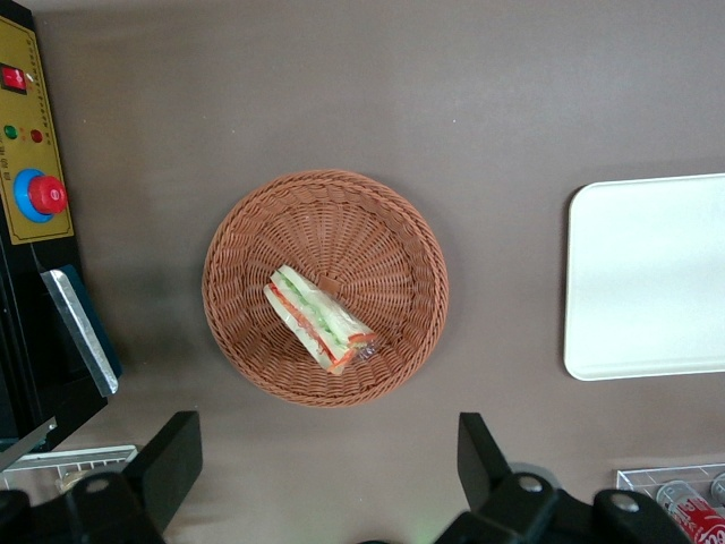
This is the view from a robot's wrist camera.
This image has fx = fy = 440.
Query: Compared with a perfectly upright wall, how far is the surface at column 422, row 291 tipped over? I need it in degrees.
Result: 31°.
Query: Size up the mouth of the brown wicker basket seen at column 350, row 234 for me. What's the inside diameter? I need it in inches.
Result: 11 inches.
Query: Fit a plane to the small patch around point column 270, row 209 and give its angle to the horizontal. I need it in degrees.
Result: 56°.
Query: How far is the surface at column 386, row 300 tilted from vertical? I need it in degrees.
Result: 87°.
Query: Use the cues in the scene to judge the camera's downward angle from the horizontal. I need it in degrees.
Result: 77°.
